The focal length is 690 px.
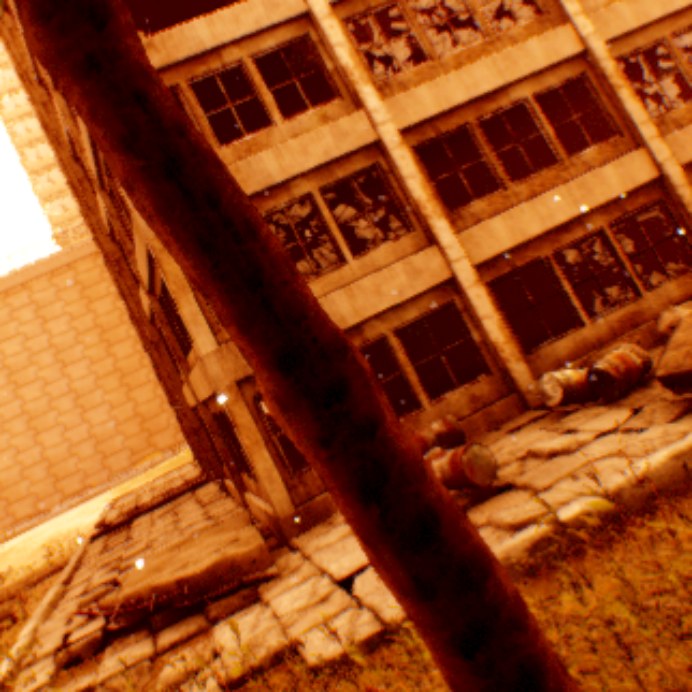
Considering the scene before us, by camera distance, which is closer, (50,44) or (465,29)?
(50,44)

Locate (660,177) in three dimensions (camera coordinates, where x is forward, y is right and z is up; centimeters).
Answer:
(1496, 617, 348)

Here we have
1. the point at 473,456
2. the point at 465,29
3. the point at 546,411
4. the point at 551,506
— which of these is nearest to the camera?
the point at 551,506

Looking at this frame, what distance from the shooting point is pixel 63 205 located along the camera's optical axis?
63.3 m

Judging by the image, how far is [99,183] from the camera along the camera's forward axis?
16196 millimetres

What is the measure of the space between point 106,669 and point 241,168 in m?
8.53

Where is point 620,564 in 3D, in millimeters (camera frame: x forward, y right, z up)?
(6313, 2155, -1747)

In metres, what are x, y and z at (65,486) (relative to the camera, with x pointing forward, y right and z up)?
(52.09, -22.18, -11.02)

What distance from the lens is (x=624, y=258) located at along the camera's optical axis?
14590 millimetres

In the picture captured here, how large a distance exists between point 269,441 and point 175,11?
1155 centimetres

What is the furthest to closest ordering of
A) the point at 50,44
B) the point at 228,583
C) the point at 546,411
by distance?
the point at 546,411, the point at 228,583, the point at 50,44

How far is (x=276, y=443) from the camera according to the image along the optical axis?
12.3 metres

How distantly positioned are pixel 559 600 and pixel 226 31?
11274 mm

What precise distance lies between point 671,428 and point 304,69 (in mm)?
12025

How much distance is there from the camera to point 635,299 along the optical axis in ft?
47.8

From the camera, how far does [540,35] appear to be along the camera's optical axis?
14.7m

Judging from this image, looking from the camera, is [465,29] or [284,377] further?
[465,29]

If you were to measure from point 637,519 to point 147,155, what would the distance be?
248 inches

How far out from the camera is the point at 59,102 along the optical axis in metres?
16.5

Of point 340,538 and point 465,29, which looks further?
point 465,29

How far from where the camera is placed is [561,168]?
14501 mm

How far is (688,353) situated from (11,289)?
5351 centimetres

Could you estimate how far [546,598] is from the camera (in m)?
6.40
